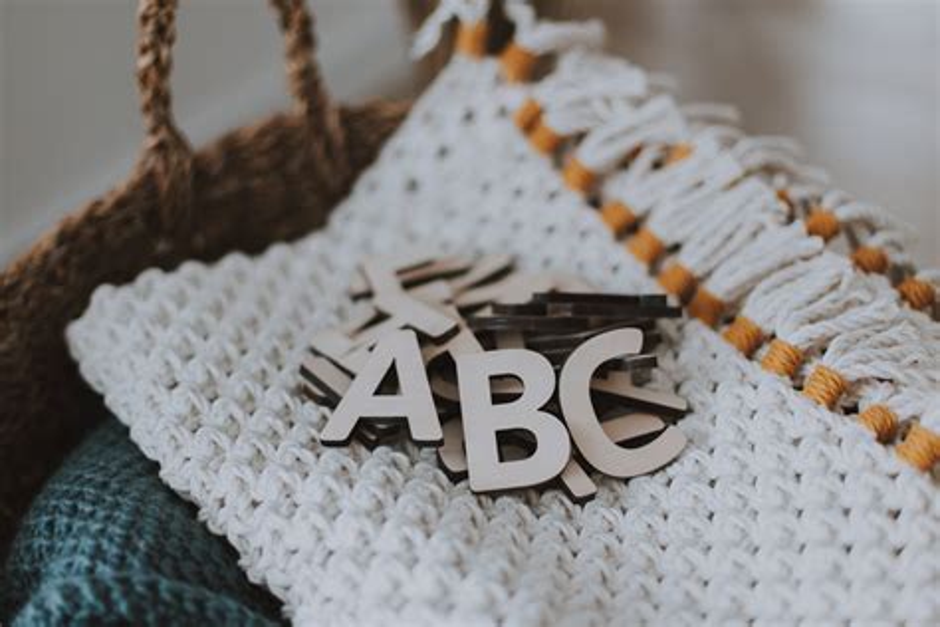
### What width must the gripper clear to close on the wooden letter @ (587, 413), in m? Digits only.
0.03

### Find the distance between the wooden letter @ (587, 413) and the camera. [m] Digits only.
0.52

